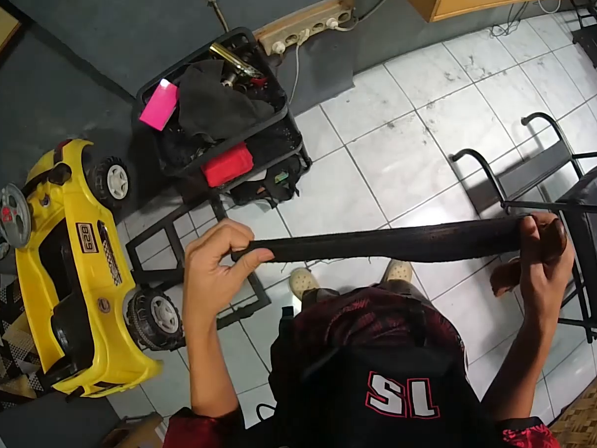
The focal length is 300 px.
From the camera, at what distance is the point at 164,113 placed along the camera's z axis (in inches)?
27.37

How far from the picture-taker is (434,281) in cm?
114.7

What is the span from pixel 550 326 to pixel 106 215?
90.6 cm

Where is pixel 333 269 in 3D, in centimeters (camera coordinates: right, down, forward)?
(14.7, 19.5, 127.0)

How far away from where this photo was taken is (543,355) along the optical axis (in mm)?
235

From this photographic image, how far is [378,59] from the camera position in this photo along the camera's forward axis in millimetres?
1233

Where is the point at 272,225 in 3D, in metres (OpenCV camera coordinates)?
(-0.116, 0.007, 1.368)

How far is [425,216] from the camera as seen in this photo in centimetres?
120.9

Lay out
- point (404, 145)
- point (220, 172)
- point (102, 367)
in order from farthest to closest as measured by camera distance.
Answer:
point (404, 145)
point (220, 172)
point (102, 367)

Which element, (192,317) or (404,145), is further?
(404,145)

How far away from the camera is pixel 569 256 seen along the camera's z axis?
0.210 metres

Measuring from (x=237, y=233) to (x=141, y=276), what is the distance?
1.353 metres

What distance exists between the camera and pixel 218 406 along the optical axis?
319 mm

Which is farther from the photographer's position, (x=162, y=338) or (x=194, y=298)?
(x=162, y=338)

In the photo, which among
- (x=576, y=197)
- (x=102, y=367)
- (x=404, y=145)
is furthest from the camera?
(x=404, y=145)

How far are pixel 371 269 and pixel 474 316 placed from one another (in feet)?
1.664

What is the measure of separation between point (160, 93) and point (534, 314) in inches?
34.01

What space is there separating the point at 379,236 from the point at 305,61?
90.5cm

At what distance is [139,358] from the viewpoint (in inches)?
22.11

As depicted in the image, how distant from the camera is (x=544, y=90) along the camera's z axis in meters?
1.135

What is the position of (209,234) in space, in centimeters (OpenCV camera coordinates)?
(-8.8, 1.0, 29.1)

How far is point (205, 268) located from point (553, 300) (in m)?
0.357

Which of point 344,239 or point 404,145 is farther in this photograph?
point 404,145
